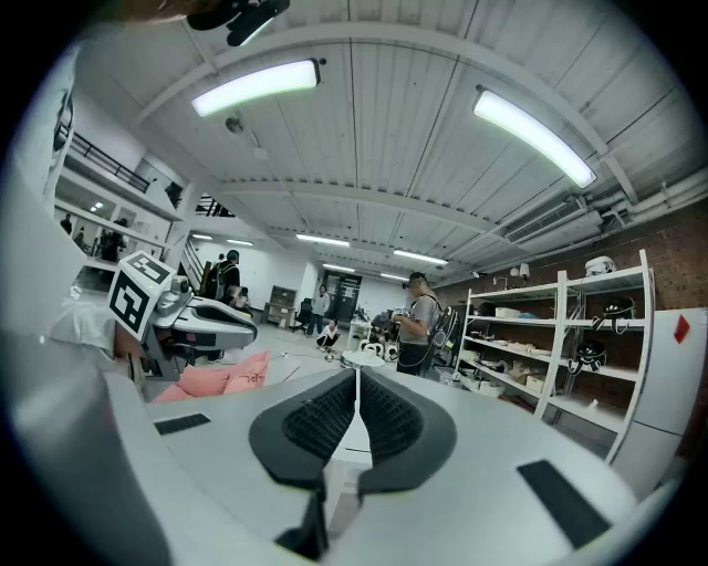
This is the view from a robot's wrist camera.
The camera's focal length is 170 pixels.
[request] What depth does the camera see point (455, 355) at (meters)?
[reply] 3.892
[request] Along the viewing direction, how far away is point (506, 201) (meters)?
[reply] 1.741
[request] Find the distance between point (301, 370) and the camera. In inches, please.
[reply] 104.0
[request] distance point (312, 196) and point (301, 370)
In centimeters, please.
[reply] 295.7
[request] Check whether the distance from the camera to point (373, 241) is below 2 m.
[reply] No
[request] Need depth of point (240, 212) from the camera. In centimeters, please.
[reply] 340.1
